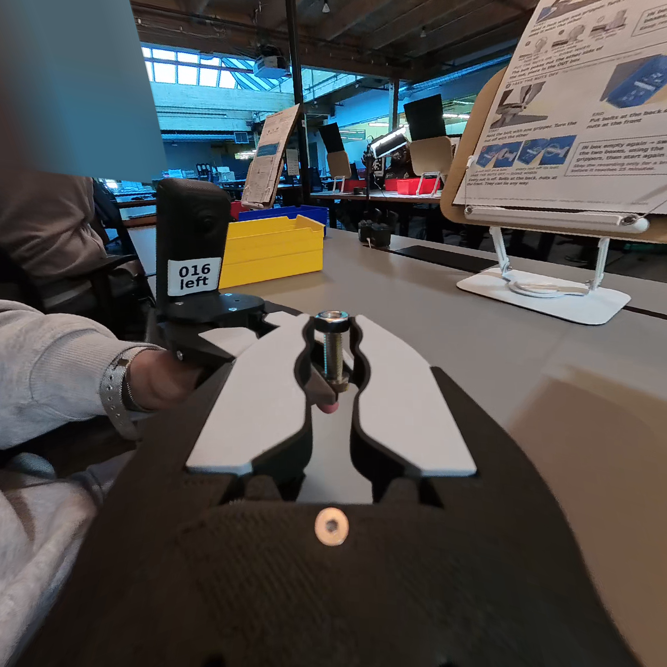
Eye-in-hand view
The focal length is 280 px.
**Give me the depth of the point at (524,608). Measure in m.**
Somewhere near 0.042 m.

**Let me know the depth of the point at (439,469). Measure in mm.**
65 mm or so.

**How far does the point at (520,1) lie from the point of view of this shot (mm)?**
Close to 4615 mm.

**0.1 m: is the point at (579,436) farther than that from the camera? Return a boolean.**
True

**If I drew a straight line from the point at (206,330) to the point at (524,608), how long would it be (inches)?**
Best guess: 7.2 in.

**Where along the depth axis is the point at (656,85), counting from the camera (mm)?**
312 mm, roughly.

